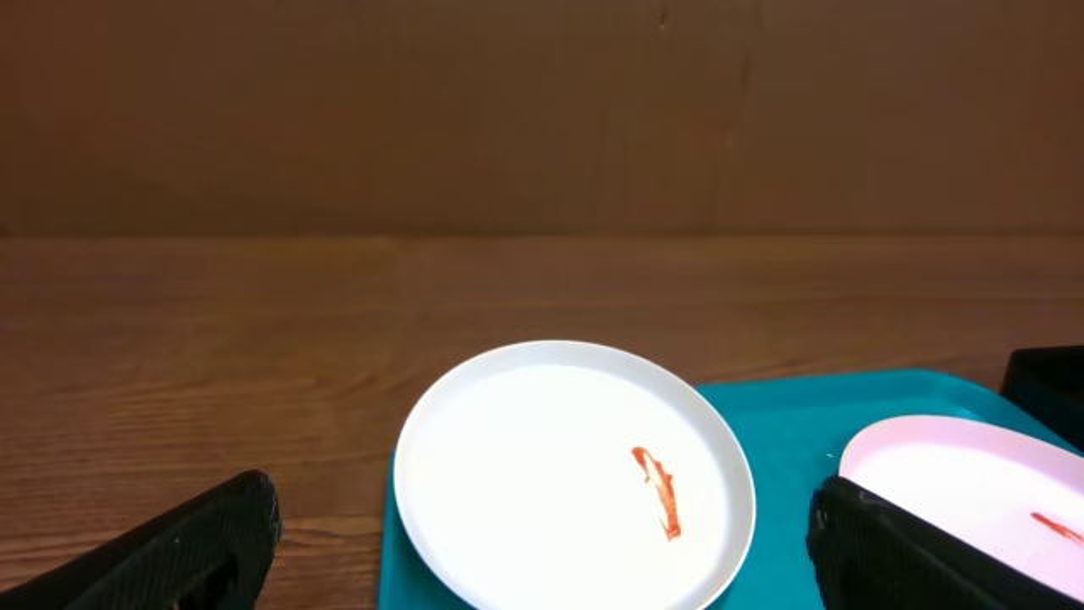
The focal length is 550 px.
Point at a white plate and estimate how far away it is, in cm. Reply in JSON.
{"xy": [536, 519], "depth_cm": 28.2}
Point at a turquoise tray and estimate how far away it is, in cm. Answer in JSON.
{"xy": [796, 417], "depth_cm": 37.1}
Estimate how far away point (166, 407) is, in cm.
34.9
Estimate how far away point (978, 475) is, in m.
0.328
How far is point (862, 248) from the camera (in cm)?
64.0
